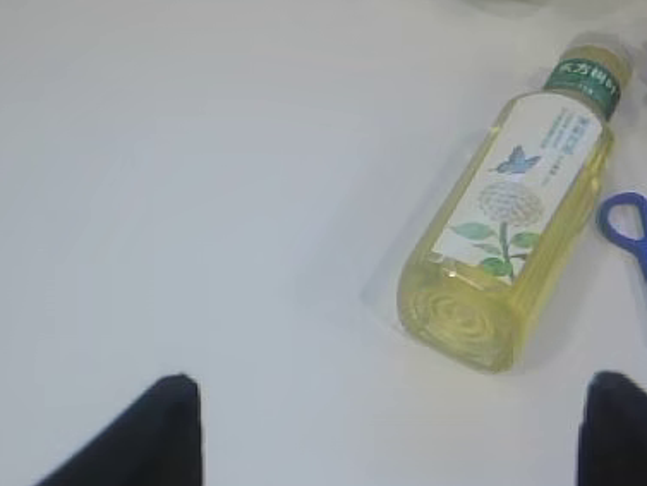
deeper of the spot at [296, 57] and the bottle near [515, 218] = spot at [296, 57]
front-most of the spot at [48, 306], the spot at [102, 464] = spot at [102, 464]
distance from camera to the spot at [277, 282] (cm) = 42.0
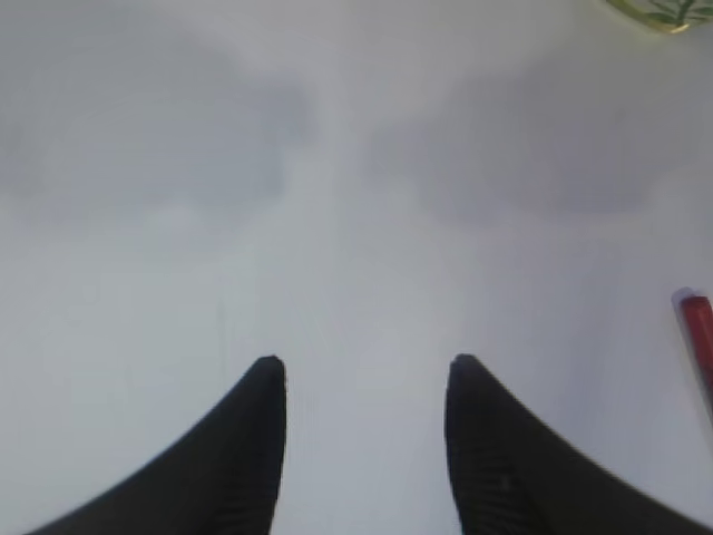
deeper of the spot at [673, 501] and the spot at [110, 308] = spot at [673, 501]
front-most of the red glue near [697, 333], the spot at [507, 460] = spot at [507, 460]
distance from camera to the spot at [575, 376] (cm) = 25.6
